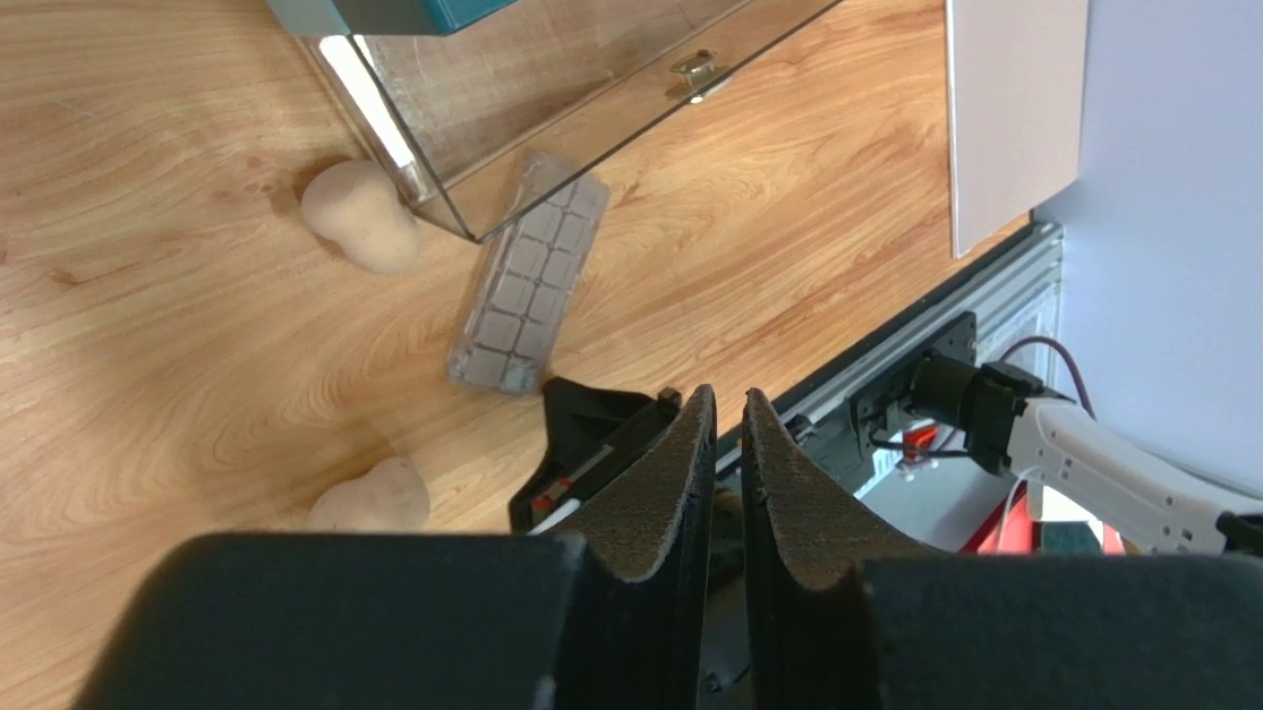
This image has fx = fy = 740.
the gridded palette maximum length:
0.117 meters
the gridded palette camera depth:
0.399 meters
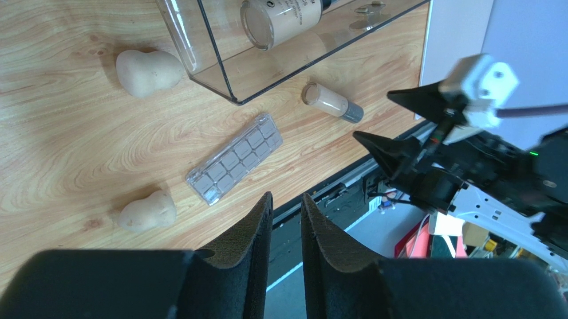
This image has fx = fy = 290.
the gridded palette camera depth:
0.346 meters
